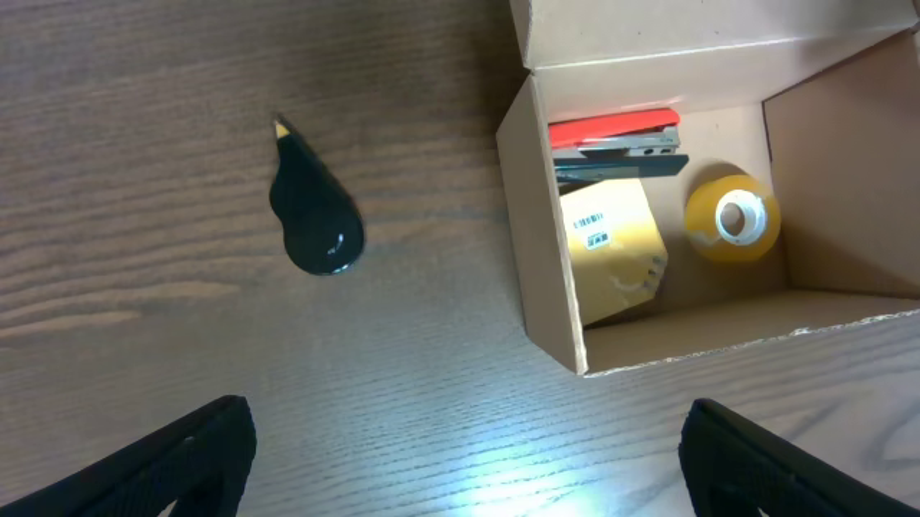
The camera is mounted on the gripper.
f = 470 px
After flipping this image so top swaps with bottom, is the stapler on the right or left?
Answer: Right
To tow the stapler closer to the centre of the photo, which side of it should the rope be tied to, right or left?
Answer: Left
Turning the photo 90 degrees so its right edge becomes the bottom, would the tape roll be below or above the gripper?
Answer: Below
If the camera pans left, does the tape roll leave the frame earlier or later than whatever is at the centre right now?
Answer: Earlier
